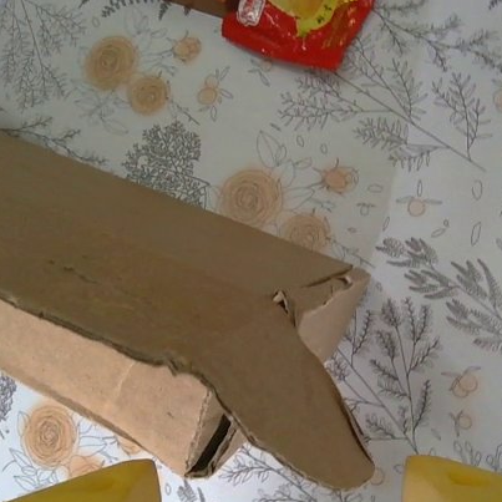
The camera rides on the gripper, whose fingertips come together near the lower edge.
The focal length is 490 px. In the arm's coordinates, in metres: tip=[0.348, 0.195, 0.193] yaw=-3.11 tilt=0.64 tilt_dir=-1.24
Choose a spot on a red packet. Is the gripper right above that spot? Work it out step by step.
Red packet: at (298, 29)
Going straight down, the gripper lands at: (349, 414)
Offset right in the picture ≈ -0.018 m
Offset up in the picture ≈ 0.226 m
Picture right, in the arm's axes = (cos(yaw), sin(yaw)) = (cos(-3.11), sin(-3.11)) = (-1.000, -0.032)
Picture up, in the arm's axes = (-sin(yaw), cos(yaw)) = (0.032, -1.000)
Move = offset right * picture right + offset up * picture up = -0.018 * (-1.000, -0.032) + 0.226 * (0.032, -1.000) = (0.025, -0.225) m
Target = tip + move = (0.348, 0.195) + (0.025, -0.225) = (0.373, -0.030) m
Length of the move = sqrt(0.025^2 + (-0.225)^2) = 0.226 m
Lined up (within 0.02 m)? 0.226 >= 0.02, so no
